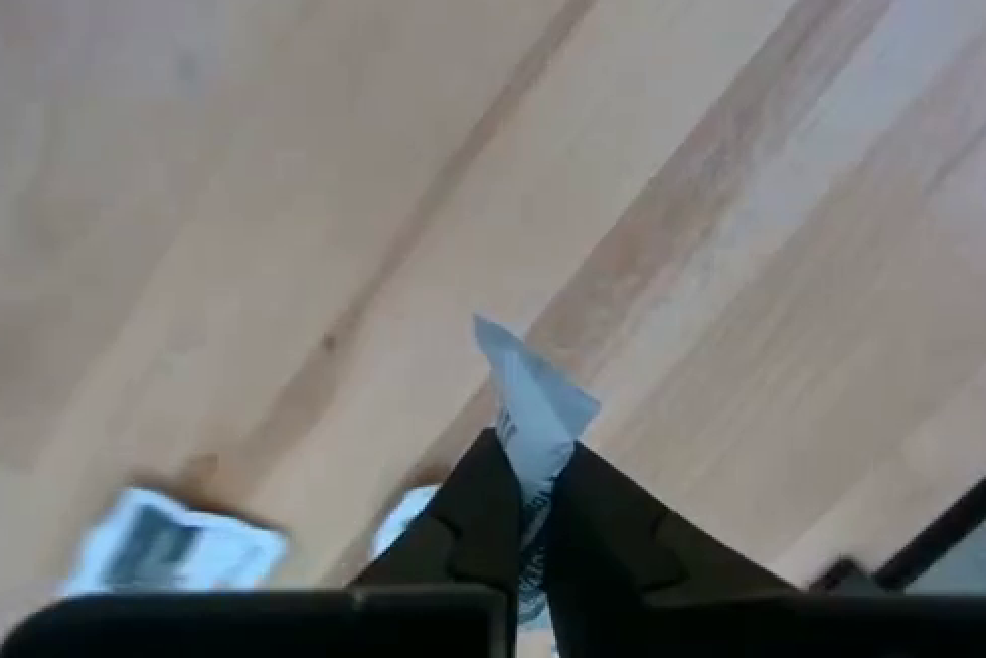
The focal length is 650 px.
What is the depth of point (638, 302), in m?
0.19
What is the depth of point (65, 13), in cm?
13.9
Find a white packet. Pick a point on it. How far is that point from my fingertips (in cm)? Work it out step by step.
Where the fingertips would meet: pixel (520, 451), depth ≈ 11.0 cm
White packet: pixel (161, 548), depth ≈ 19.6 cm
Ahead = object depth - fingertip depth = 19.6 - 11.0 = 8.6 cm
Right of the fingertips ≈ -10.1 cm
Down from the fingertips ≈ 4.5 cm
Straight-line distance = √(ahead² + right² + down²) = √(8.6² + (-10.1)² + 4.5²) = 14.0 cm
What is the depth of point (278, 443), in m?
0.19
